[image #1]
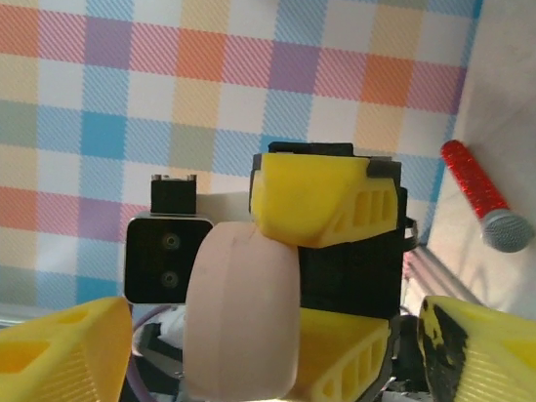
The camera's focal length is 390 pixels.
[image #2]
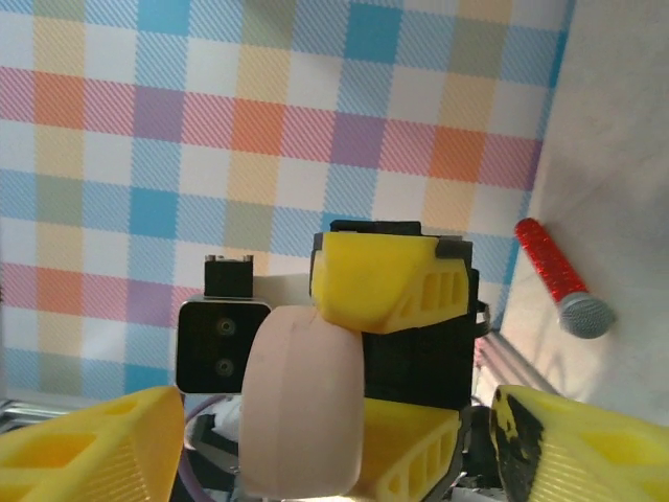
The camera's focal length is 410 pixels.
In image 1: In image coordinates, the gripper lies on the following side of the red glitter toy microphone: left.
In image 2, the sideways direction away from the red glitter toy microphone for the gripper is left.
